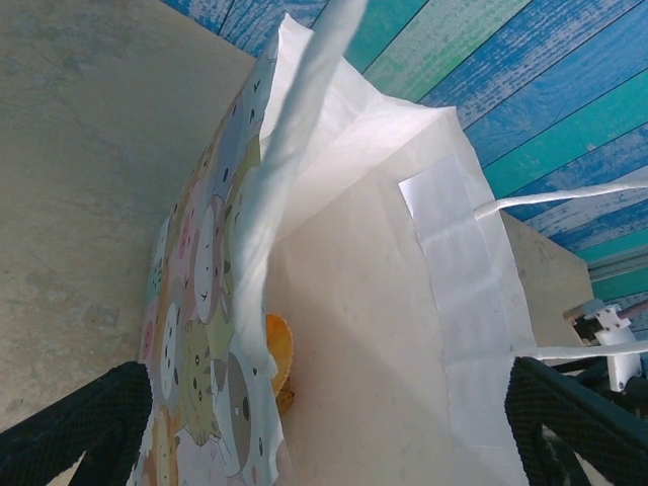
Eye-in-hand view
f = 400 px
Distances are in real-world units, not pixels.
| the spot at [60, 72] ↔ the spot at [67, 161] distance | 3.8 in |
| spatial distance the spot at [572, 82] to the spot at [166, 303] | 23.0 in |
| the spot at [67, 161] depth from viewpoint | 13.8 in |
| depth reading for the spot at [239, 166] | 5.8 in |
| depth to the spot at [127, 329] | 13.0 in |
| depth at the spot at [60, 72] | 14.7 in |
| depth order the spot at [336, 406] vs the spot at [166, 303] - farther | the spot at [336, 406] |
